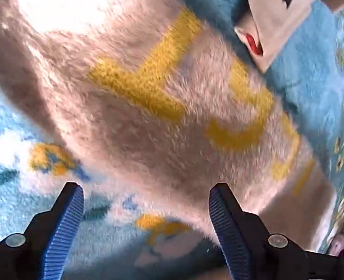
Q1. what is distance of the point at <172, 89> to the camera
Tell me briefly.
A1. Roughly 13.7 centimetres.

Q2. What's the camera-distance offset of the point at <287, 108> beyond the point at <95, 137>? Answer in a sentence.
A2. My estimate is 10.1 centimetres.

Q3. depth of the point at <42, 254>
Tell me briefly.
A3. 6.9 centimetres.

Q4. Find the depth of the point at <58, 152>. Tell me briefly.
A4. Somewhere near 11.9 centimetres.

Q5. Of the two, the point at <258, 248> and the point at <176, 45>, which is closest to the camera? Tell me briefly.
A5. The point at <258, 248>.

